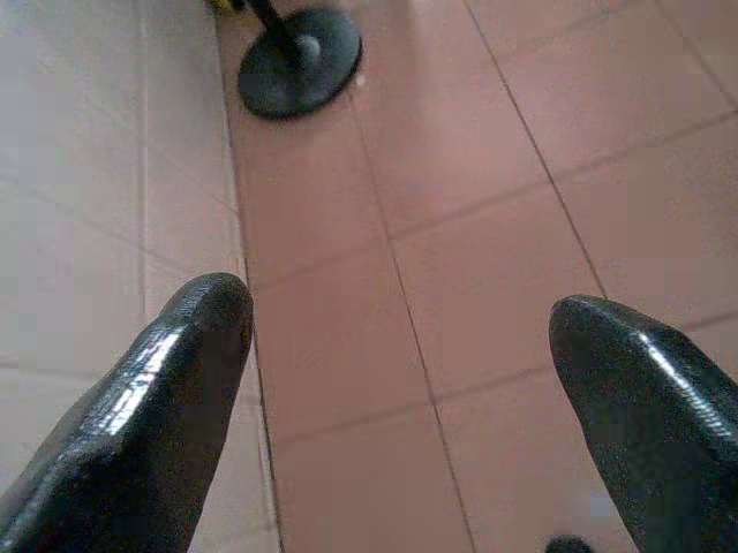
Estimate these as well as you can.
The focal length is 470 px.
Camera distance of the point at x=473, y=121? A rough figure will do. 860 mm
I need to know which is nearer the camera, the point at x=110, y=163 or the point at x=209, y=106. the point at x=110, y=163
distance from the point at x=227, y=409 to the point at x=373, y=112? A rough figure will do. 911 mm
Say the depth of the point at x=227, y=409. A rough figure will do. 88 mm
